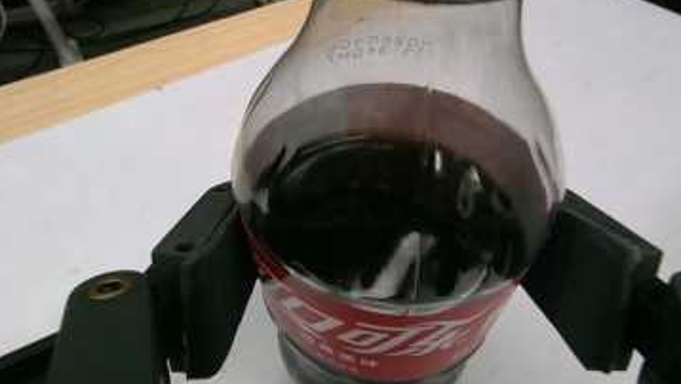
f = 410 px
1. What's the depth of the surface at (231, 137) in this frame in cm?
About 23.9 cm.
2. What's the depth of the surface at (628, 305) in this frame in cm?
About 7.5 cm.
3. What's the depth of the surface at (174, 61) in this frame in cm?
About 31.7 cm.
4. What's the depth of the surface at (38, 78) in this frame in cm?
About 30.8 cm.
